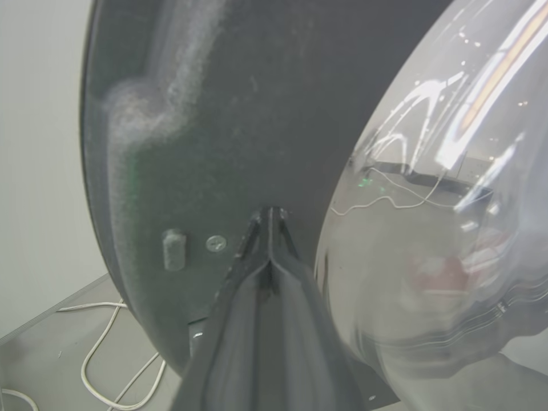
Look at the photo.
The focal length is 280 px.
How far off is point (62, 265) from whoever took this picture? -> approximately 0.74 m
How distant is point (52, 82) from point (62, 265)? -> approximately 0.47 m
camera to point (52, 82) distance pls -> approximately 0.52 m
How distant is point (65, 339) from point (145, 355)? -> approximately 0.27 m
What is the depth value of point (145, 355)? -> approximately 0.69 m
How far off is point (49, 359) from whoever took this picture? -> approximately 0.72 m
